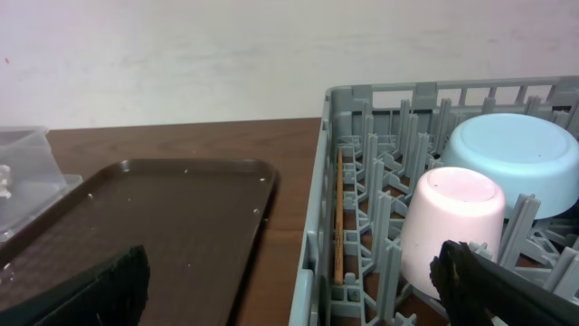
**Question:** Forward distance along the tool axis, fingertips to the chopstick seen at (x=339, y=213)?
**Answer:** 0.21 m

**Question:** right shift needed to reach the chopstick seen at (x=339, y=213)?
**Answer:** Yep

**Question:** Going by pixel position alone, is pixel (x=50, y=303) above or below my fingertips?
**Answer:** Below

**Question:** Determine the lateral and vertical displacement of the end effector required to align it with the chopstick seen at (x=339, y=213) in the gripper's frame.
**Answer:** 0.06 m to the right / 0.12 m down

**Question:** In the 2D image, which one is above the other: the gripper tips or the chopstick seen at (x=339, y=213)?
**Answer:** The chopstick seen at (x=339, y=213)

